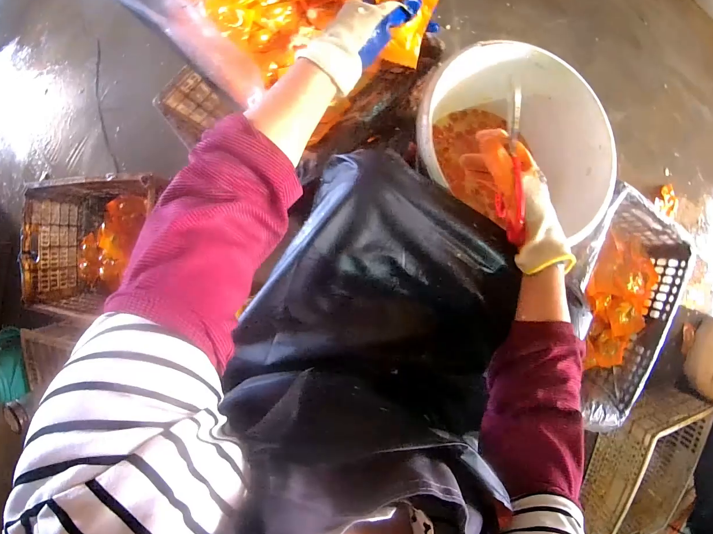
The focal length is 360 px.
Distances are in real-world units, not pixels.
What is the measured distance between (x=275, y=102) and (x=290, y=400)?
23.7 centimetres

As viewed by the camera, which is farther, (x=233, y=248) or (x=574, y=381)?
(x=574, y=381)

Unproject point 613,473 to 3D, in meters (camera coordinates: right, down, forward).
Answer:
(0.750, 0.610, 0.699)

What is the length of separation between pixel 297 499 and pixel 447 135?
0.689 metres

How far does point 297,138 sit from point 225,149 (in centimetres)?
7.4

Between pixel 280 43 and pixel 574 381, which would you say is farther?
pixel 280 43

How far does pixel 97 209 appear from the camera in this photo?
795 millimetres

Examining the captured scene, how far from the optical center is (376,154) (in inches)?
14.26

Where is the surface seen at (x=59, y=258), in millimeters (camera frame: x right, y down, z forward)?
(-792, -8, 709)

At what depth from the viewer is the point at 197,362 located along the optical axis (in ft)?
0.572

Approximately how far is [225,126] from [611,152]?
531 millimetres

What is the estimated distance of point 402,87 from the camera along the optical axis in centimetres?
50.2

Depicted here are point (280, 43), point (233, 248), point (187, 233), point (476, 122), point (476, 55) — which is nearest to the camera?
point (187, 233)

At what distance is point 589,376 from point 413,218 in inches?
28.43

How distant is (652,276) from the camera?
631mm

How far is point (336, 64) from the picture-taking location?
0.293m

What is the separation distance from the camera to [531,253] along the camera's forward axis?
333mm

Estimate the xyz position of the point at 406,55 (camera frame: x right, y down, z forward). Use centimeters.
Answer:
(5.9, -23.7, 34.9)

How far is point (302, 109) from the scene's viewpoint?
29.1 cm

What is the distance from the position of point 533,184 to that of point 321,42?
0.263 metres

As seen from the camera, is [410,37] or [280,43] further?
[280,43]

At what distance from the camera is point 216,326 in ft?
0.665

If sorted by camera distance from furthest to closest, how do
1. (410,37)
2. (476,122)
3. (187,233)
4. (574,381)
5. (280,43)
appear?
1. (476,122)
2. (280,43)
3. (410,37)
4. (574,381)
5. (187,233)
